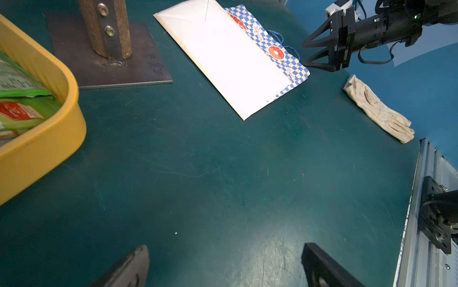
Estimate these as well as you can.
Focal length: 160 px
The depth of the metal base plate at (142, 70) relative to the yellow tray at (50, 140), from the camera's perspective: farther.
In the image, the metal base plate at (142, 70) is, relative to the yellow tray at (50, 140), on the right.
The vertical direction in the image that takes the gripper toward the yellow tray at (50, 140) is up.
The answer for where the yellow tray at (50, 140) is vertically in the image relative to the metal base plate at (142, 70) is down.
